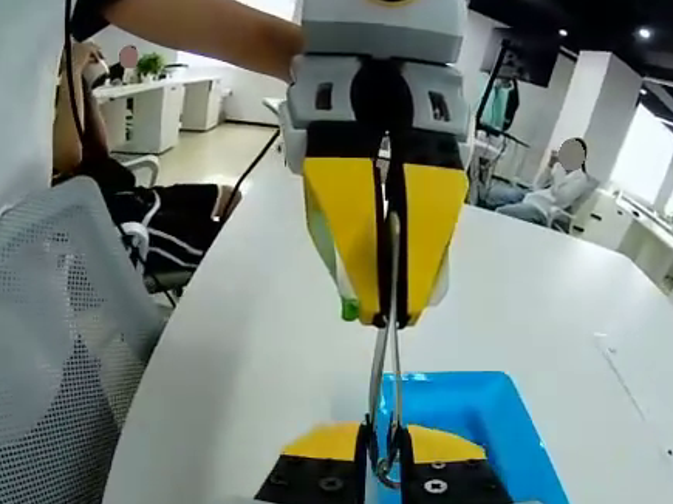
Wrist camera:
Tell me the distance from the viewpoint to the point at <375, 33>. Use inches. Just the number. 5.0
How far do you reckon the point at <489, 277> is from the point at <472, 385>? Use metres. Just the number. 0.280
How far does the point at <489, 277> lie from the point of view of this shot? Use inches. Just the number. 18.5
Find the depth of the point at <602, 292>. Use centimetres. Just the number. 51.7
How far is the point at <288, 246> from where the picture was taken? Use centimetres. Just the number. 44.0
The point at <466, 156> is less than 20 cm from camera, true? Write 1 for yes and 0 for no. 1
